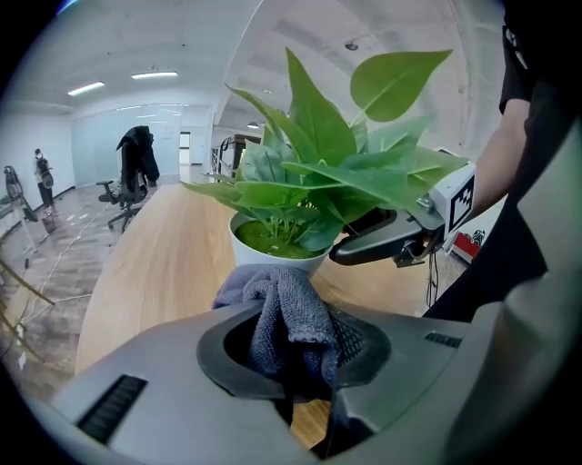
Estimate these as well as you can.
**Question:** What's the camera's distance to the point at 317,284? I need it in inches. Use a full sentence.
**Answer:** The point at 317,284 sits 8.9 inches from the camera.

